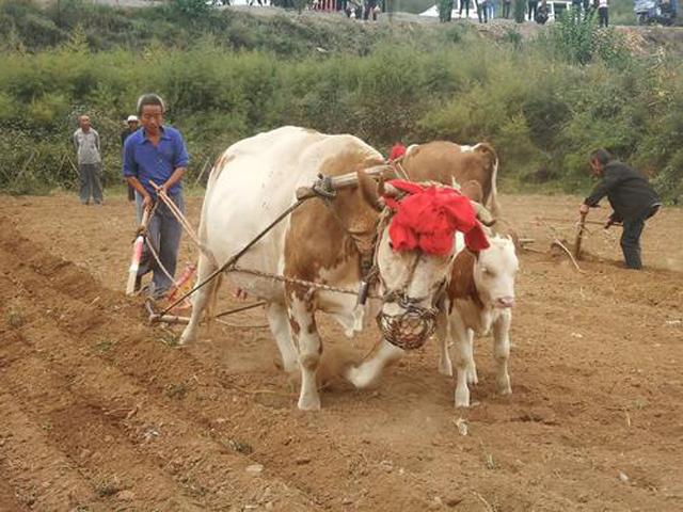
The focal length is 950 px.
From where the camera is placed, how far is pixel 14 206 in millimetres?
19625

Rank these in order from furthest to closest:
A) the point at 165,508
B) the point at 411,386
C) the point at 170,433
the point at 411,386 > the point at 170,433 > the point at 165,508

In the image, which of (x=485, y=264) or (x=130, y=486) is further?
(x=485, y=264)

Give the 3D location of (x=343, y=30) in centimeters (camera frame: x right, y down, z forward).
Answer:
(6, -884, 3703)

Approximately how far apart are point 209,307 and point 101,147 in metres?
17.1

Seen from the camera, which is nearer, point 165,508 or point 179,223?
point 165,508

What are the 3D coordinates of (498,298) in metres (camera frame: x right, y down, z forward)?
(1.12, 0.30, 6.74)

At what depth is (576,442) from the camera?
6141 millimetres

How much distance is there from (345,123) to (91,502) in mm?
23091

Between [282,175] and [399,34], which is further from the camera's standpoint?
[399,34]

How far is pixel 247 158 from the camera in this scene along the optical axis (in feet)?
25.9

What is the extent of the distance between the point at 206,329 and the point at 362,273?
3366mm

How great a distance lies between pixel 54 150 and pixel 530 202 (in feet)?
38.8

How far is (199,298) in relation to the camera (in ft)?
28.4

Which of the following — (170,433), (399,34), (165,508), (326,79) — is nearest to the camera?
(165,508)

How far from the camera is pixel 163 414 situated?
654 cm

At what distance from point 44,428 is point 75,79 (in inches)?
859

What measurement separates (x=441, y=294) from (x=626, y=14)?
184 ft

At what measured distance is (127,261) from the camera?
1291 cm

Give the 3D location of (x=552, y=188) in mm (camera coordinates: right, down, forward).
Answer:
(5470, -1759, 24547)

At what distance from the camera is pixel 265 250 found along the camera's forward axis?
7184 mm

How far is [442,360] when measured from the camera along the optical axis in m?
7.76

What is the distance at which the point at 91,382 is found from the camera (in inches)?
285
